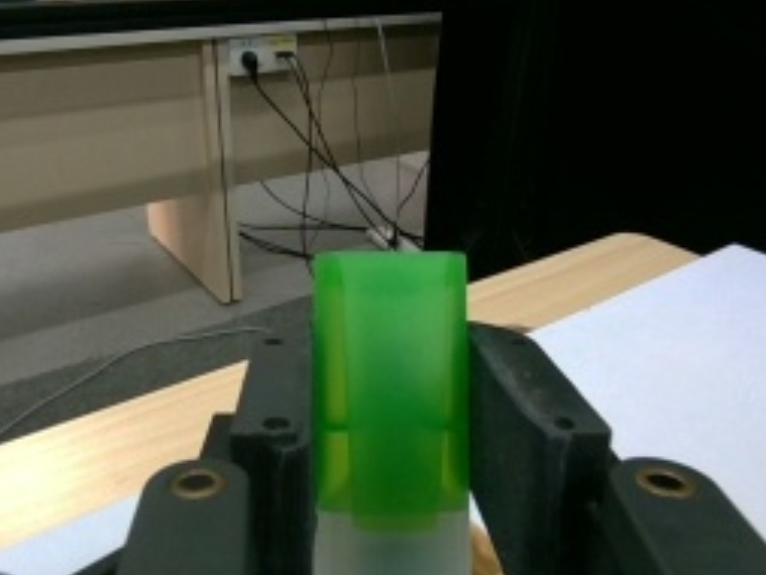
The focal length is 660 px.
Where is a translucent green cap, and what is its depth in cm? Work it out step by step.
Pixel: (392, 340)
Edges: (390, 255), (390, 525)
Size in the image = 525 - 255 = 270 px
Actual size ≈ 3.8 cm
Distance = focal length * actual size / size in the image = 660 * 3.8 / 270 = 9.3 cm
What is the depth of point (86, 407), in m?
1.509
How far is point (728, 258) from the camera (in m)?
0.551
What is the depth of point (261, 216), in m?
2.320
